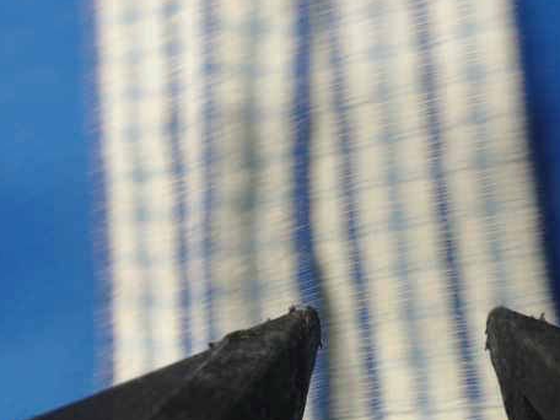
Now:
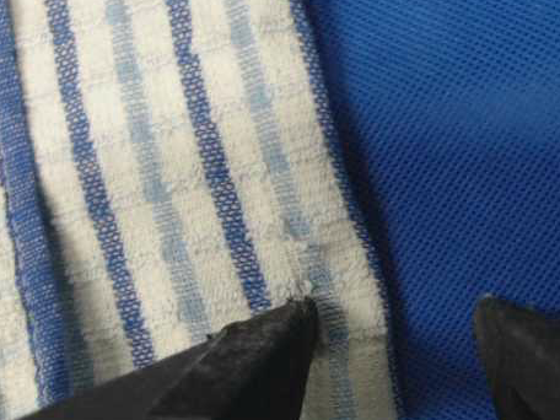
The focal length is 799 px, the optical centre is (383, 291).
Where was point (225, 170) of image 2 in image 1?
[454, 256]
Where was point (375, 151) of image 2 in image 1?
out of view
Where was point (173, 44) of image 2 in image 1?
[425, 164]
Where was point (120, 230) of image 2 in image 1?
[371, 293]
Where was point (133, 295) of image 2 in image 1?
[375, 341]
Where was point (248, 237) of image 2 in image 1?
[467, 307]
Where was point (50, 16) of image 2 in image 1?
[337, 136]
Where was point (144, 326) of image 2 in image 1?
[380, 365]
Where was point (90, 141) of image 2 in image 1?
[356, 227]
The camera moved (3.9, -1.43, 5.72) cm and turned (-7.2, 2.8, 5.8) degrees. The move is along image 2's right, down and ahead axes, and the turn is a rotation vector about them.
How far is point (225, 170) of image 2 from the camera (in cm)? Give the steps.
In image 1: (454, 256)
Lens distortion: small
With the camera's turn undone = (454, 256) rotated by (7.2, -2.8, -5.8) degrees = (406, 150)
Parallax in x = 406 - 225 = 181 px
Pixels from centre = 406 - 383 = 23 px
Depth = (focal length * move right - pixels from centre * move ahead) / parallax = (799 * 3.9 - 23 * 5.72) / 181 = (3116.1 - 131.56) / 181 = 2984.54 / 181 = 16.5 cm
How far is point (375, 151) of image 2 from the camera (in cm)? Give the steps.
In image 1: out of view, so can't triangulate
Depth ≈ 16.2 cm
